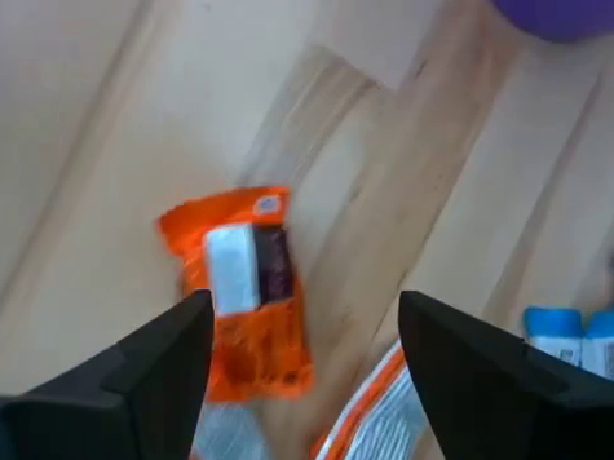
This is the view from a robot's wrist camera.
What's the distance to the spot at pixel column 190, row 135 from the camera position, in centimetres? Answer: around 14.9 cm
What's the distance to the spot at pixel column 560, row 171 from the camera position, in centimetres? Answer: around 20.4 cm
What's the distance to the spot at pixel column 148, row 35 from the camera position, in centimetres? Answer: around 14.1 cm
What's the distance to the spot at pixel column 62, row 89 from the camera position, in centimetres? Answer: around 13.4 cm
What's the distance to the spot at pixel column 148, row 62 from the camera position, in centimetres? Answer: around 14.2 cm
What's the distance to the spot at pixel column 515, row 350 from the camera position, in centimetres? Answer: around 7.5 cm
